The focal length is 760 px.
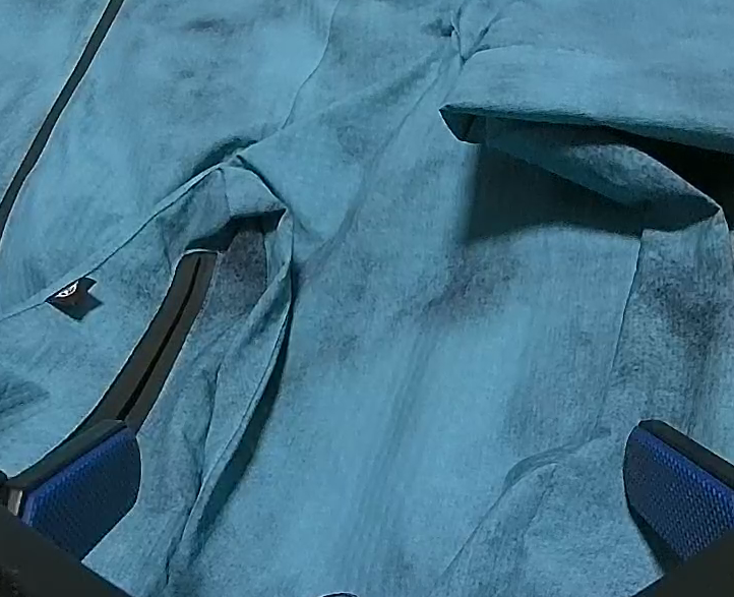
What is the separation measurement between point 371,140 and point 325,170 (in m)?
0.022

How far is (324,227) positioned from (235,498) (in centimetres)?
10.0

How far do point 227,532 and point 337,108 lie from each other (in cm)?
17.1

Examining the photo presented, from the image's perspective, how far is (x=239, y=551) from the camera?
19.6cm

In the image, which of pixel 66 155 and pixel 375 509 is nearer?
pixel 375 509

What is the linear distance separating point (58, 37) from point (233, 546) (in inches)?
13.16

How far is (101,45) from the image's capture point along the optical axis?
37.8cm

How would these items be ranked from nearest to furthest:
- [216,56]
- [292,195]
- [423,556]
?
1. [423,556]
2. [292,195]
3. [216,56]

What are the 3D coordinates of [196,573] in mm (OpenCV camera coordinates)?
(-46, 75, 192)

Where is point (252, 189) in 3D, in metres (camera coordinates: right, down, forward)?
(-0.043, -0.040, 0.276)

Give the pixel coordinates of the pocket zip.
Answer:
(166,334)

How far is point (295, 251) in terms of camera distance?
0.256 meters

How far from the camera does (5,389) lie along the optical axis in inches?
9.20

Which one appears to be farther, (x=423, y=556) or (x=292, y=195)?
(x=292, y=195)

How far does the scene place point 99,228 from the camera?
0.933 ft

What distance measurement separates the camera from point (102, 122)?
0.329 metres

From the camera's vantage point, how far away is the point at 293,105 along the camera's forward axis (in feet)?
1.009

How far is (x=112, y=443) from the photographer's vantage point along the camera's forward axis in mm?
115
